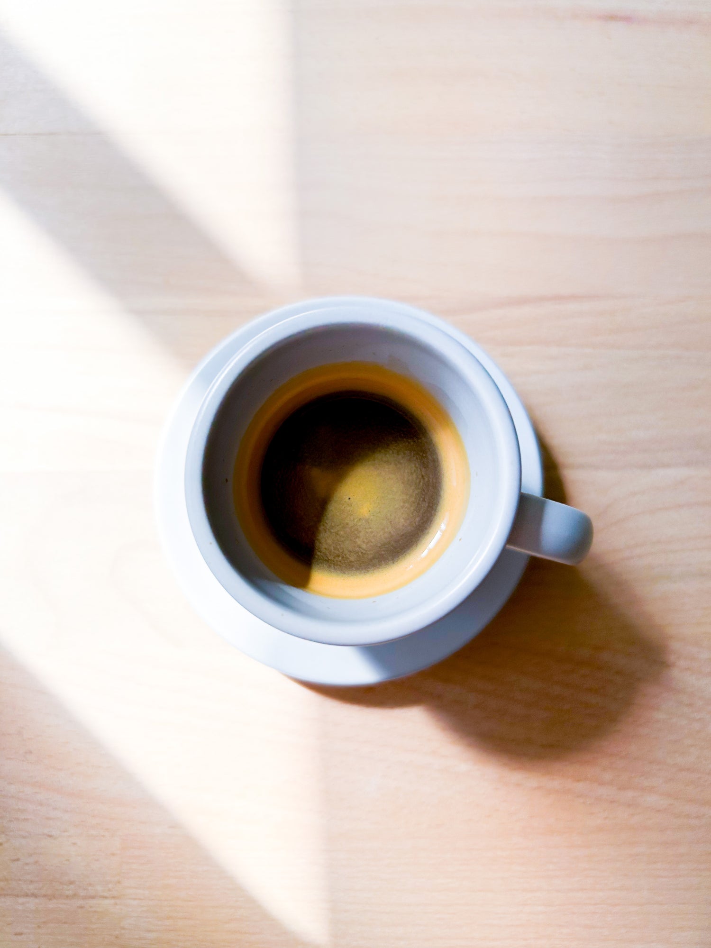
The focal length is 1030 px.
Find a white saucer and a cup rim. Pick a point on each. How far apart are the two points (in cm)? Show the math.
White saucer: pixel (286, 643), depth ≈ 28.3 cm
Cup rim: pixel (440, 596), depth ≈ 24.5 cm
Gap in the image plane ≈ 4.3 cm
Depth gap = 28.3 - 24.5 = 3.8 cm
Total distance = √(gap in the image plane² + depth gap²) = √(4.3² + 3.8²) = 5.7 cm
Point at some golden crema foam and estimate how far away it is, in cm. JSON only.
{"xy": [350, 479], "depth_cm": 30.0}
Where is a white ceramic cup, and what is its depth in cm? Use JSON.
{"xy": [472, 424], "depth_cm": 26.6}
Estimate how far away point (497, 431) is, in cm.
25.0
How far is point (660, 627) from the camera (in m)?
0.31
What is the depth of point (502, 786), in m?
0.30
